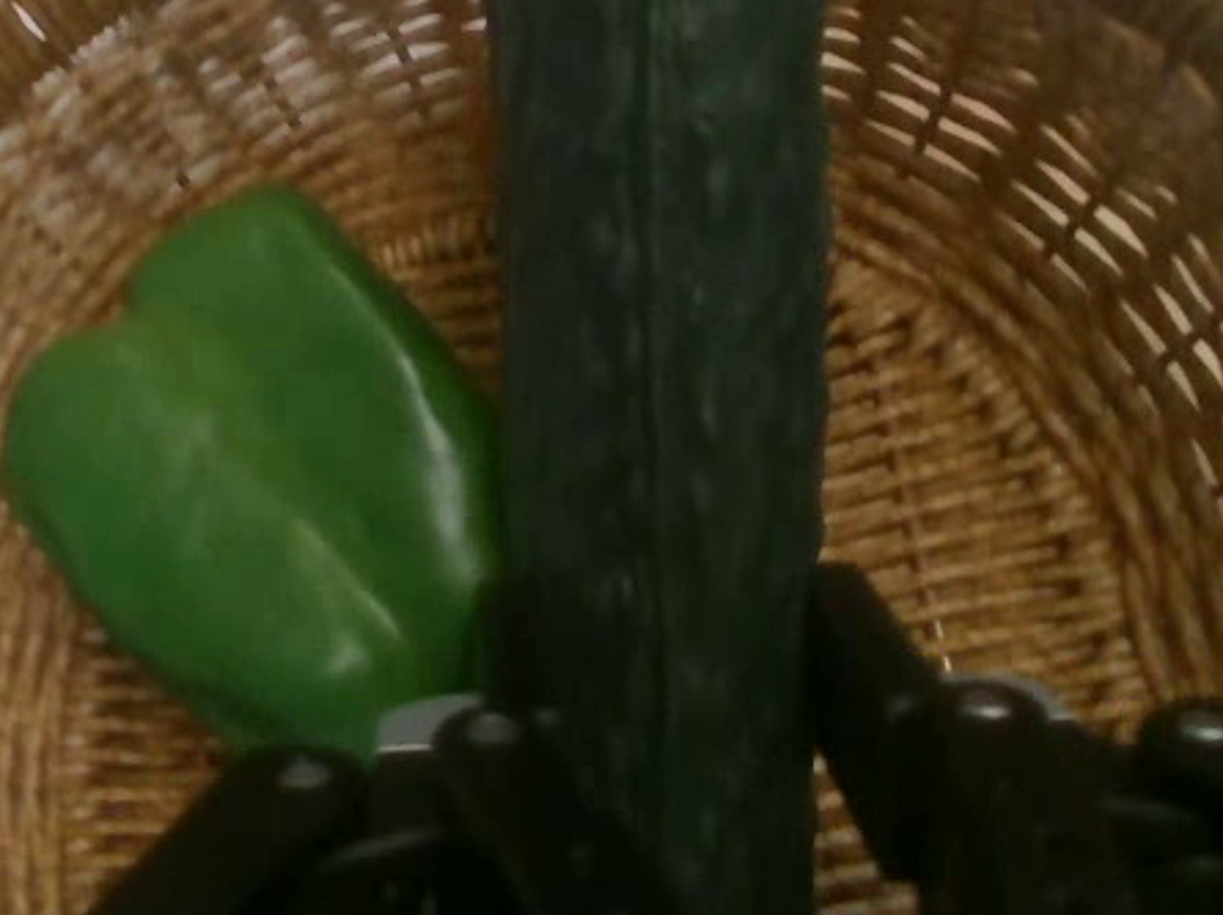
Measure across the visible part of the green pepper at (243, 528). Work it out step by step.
Physical size: about 5.9 cm
Edge pixels: (119, 644), (443, 343)
Apparent size = sqrt((443 - 119)^2 + (644 - 343)^2) = 442 px
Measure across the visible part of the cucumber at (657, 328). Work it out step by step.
Physical size: about 3.3 cm
Edge pixels: (509, 336), (825, 319)
Apparent size = sqrt((825 - 509)^2 + (336 - 319)^2) = 316 px
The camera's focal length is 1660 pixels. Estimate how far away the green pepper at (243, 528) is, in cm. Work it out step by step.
Depth = focal length * physical size / apparent size = 1660 * 5.9 / 442 = 22.2 cm
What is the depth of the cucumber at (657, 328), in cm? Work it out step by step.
Depth = focal length * physical size / apparent size = 1660 * 3.3 / 316 = 17.3 cm
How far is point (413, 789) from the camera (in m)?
0.138
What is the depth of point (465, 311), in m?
0.284
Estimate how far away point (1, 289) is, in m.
0.280
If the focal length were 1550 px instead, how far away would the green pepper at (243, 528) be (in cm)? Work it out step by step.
Depth = focal length * physical size / apparent size = 1550 * 5.9 / 442 = 20.7 cm
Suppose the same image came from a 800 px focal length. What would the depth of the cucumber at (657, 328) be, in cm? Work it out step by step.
Depth = focal length * physical size / apparent size = 800 * 3.3 / 316 = 8.4 cm
